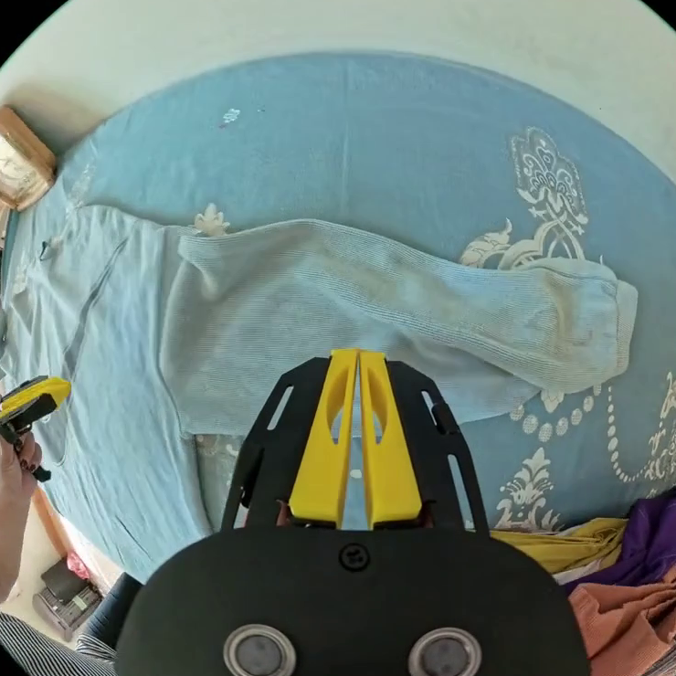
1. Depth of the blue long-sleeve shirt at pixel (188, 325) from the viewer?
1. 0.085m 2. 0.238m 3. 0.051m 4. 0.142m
2
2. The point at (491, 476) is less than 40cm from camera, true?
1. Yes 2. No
1
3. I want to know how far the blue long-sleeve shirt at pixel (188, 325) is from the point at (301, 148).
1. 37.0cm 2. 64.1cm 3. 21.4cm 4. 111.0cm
3
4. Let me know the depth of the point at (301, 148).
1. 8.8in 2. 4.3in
1
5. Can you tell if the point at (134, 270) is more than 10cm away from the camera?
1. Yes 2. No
1
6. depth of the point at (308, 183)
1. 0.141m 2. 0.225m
2
